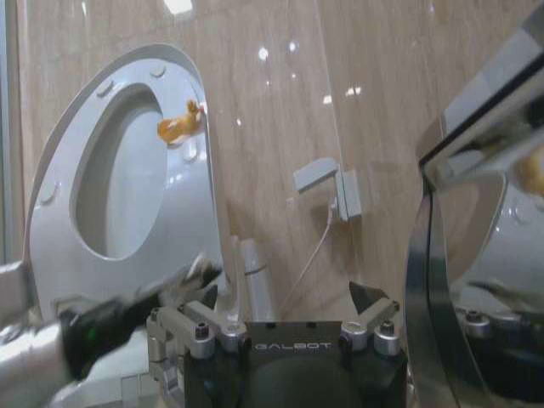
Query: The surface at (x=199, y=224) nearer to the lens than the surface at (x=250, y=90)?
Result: Yes
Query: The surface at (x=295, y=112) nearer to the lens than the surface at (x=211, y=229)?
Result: No
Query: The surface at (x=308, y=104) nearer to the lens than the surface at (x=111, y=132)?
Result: No
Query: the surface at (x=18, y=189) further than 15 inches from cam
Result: Yes
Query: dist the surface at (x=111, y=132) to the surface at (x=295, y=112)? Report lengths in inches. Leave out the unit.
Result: 18.9
